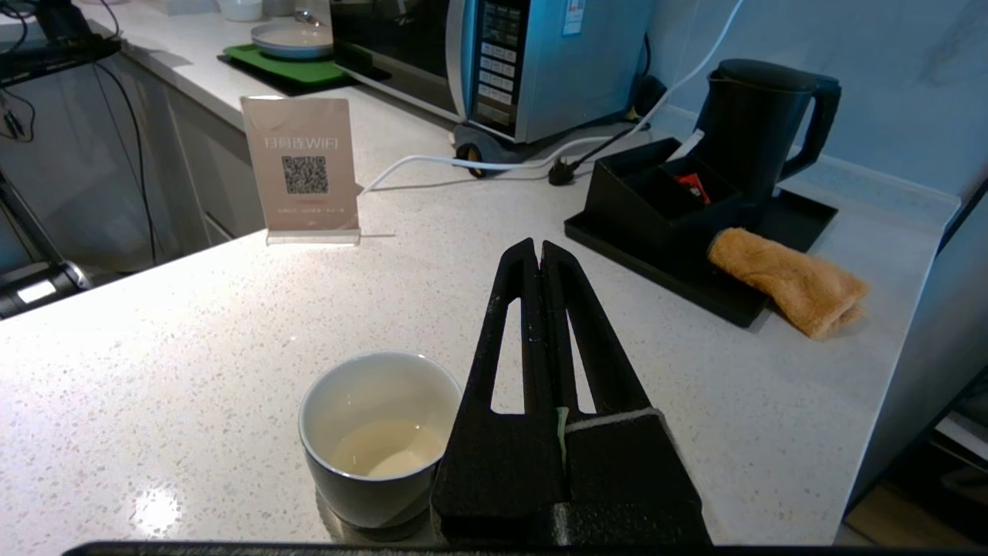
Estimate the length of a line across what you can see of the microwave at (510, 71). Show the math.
Actual span ≈ 53.8 cm
Edges: (346, 71), (638, 71)
Span in pixels = 638 − 346 = 292 px
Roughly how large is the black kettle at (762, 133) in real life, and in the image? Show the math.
Actual span ≈ 17.0 cm
Edges: (745, 203), (779, 65)
Span in pixels = √((779 − 745)² + (203 − 65)²) = 142 px
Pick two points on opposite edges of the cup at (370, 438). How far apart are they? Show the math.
Actual span ≈ 10.1 cm
Edges: (347, 525), (394, 352)
Span in pixels = √((394 − 347)² + (525 − 352)²) = 179 px
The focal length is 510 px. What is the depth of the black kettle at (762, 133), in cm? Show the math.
Distance from the camera = focal length × actual span / span in pixels = 510 × 17.0 / 142 = 61.1 cm
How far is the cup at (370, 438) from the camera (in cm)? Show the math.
Distance from the camera = focal length × actual span / span in pixels = 510 × 10.1 / 179 = 28.8 cm
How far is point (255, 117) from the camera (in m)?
0.484
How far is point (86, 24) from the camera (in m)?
1.096
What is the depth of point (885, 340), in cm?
51.5
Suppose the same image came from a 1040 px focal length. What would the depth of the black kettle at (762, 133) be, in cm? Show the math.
Distance from the camera = focal length × actual span / span in pixels = 1040 × 17.0 / 142 = 124.5 cm
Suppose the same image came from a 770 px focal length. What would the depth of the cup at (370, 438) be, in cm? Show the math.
Distance from the camera = focal length × actual span / span in pixels = 770 × 10.1 / 179 = 43.4 cm
